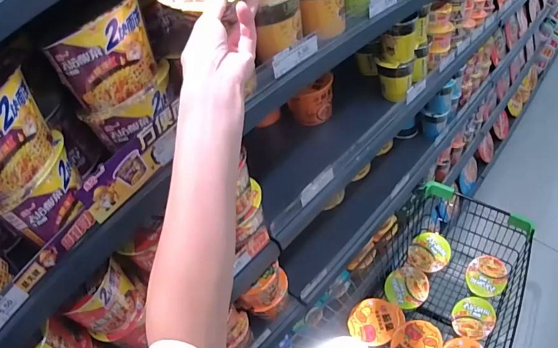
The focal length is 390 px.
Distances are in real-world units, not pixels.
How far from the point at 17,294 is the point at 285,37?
0.53 m

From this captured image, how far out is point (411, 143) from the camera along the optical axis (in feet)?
4.31

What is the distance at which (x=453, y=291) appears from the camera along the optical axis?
1150mm

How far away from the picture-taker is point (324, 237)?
110.9cm

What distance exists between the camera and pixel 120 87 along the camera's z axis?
0.42 m

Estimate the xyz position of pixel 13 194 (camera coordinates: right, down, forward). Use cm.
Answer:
(-30.6, 1.6, 36.6)

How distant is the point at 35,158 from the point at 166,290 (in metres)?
0.22

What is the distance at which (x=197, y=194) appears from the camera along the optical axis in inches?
12.48

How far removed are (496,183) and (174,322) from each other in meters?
1.98

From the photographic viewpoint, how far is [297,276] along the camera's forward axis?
1022mm

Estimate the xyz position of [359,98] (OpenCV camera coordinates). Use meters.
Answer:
(0.226, -0.218, 1.077)

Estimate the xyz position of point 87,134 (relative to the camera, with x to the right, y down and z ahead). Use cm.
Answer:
(-30.1, -6.5, 55.4)

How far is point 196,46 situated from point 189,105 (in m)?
0.06

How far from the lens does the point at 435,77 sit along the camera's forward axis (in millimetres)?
1021

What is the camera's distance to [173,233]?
322mm

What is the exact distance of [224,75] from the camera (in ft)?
1.04
